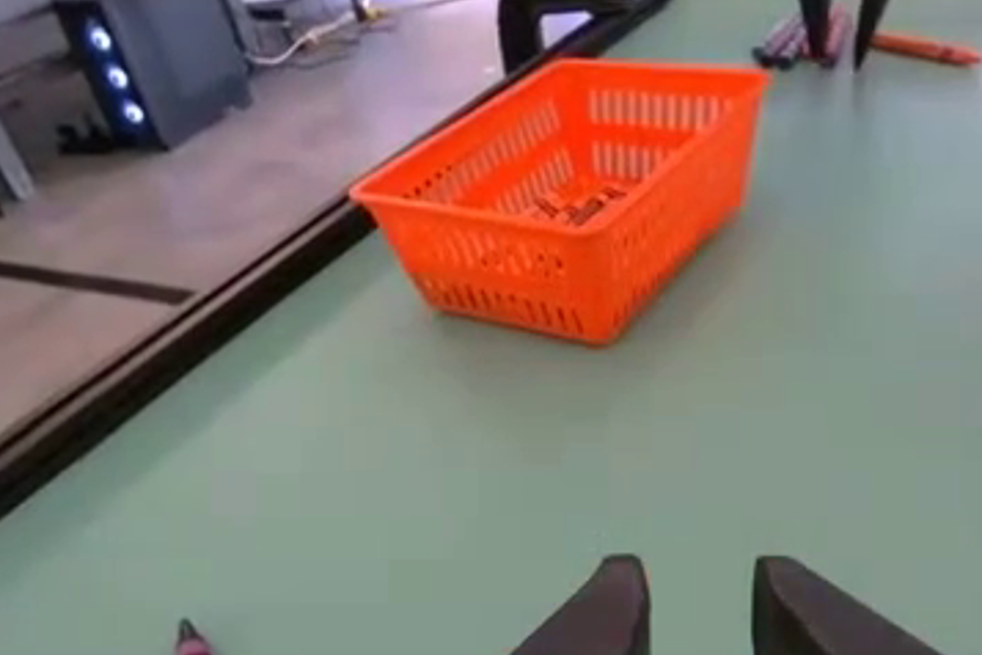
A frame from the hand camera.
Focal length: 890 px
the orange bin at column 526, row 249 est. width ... 7 inches
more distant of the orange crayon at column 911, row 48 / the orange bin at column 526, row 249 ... the orange crayon
